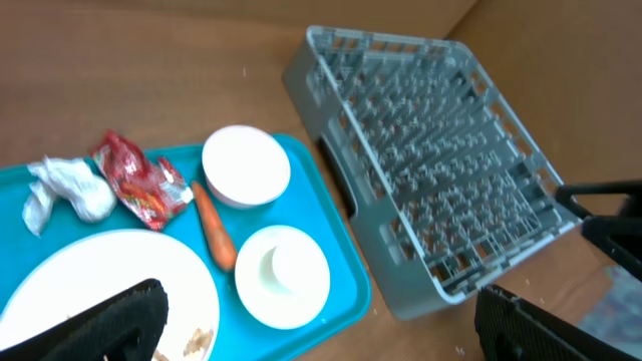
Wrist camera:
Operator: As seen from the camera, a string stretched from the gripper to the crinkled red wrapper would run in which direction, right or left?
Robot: left
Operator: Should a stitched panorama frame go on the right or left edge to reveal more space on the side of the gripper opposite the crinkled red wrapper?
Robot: right
